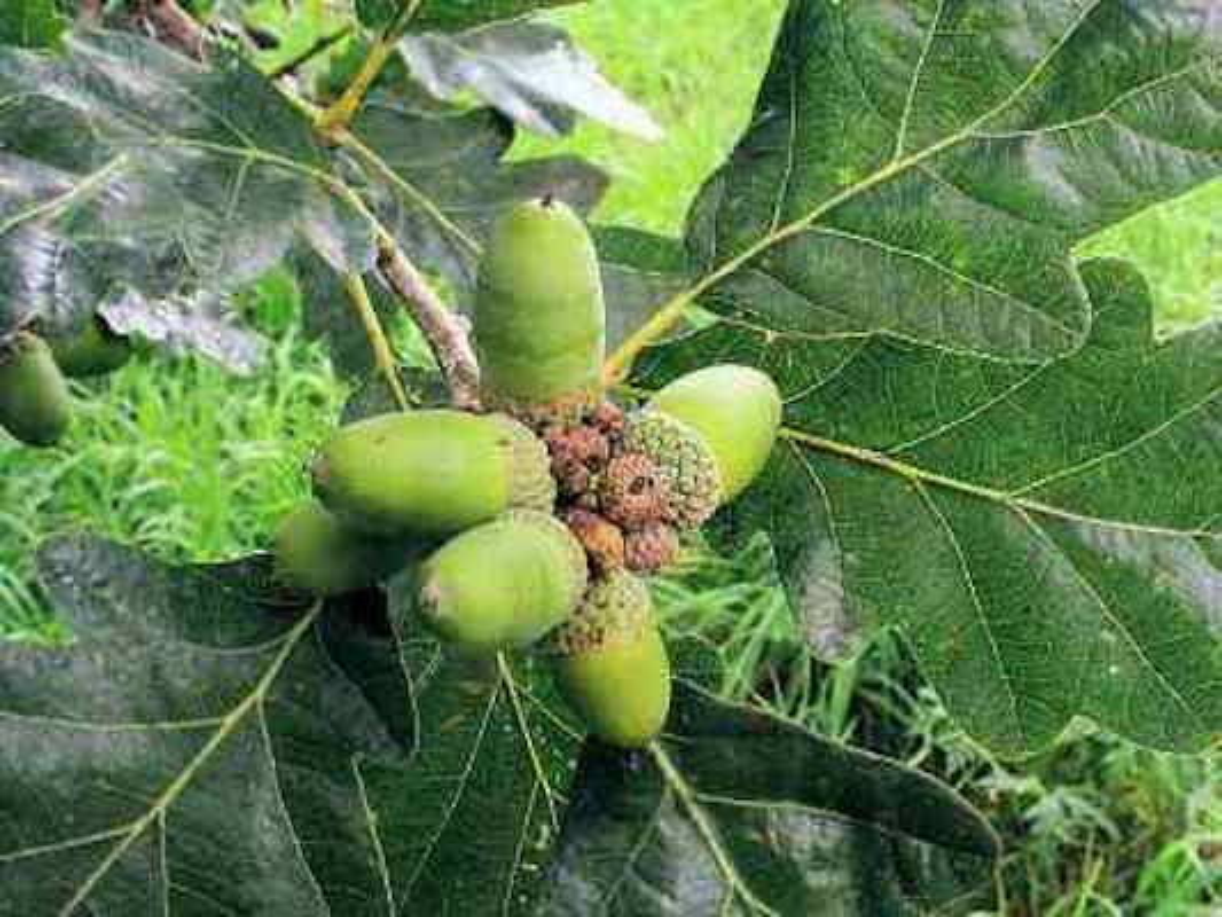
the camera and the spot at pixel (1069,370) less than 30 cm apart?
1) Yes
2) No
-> 2
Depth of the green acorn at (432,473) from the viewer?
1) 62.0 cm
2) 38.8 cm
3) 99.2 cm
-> 2
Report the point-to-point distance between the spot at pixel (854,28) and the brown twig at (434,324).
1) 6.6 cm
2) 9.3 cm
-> 1
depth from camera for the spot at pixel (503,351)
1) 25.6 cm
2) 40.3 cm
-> 2
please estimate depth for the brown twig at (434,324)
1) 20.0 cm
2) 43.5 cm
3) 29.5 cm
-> 2
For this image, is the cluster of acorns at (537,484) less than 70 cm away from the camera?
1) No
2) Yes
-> 2
